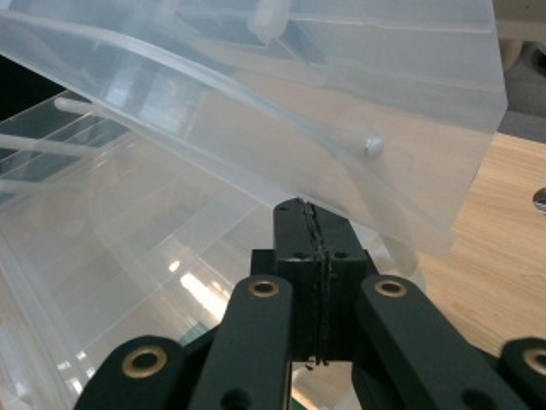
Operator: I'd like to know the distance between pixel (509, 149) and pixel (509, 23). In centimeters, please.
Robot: around 106.4 centimetres
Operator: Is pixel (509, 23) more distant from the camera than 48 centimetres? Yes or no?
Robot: yes
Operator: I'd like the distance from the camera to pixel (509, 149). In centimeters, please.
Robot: around 40.6 centimetres
